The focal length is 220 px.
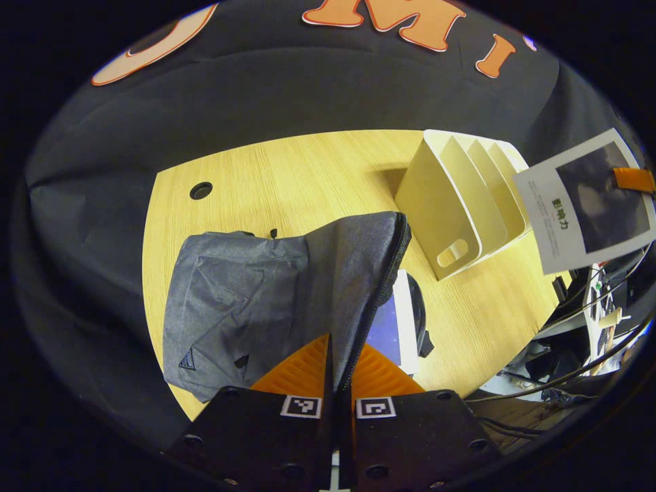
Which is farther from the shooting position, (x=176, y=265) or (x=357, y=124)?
(x=357, y=124)

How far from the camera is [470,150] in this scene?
1.181 feet

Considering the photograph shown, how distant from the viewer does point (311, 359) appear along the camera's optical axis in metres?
0.104

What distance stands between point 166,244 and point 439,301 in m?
0.550

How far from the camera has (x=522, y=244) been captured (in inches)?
17.54

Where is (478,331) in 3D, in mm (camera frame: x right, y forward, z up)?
(299, 328, -192)

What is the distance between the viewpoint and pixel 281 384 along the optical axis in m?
0.079

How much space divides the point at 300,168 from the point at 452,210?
0.349 metres

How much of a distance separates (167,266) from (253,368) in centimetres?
27.0

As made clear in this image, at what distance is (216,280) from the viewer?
1.012ft

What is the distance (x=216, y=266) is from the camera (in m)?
0.319

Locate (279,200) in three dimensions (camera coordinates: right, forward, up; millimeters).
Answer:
(-99, 430, 105)

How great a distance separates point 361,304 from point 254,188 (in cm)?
41.3

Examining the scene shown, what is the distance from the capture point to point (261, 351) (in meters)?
0.259

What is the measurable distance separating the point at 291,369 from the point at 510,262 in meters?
0.581

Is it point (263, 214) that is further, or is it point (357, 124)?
point (357, 124)

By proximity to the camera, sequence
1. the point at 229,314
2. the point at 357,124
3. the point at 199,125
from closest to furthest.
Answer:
1. the point at 229,314
2. the point at 199,125
3. the point at 357,124

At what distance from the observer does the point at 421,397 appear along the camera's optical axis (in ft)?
0.195

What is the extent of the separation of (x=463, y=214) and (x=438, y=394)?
0.986ft

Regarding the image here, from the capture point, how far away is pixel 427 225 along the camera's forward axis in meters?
0.380

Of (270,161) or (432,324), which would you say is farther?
(270,161)

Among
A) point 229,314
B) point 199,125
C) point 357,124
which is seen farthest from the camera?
point 357,124

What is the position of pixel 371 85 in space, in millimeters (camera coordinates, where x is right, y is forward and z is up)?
(104, 404, 463)
